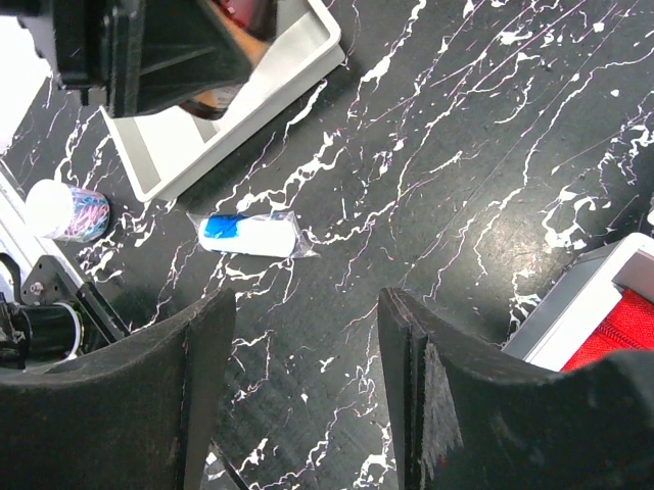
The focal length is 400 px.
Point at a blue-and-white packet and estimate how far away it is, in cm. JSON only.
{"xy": [251, 233], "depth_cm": 32.7}
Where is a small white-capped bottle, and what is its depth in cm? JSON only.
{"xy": [65, 210], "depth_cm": 39.7}
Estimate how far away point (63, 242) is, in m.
0.464
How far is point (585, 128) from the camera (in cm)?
26.9
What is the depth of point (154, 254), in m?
0.407
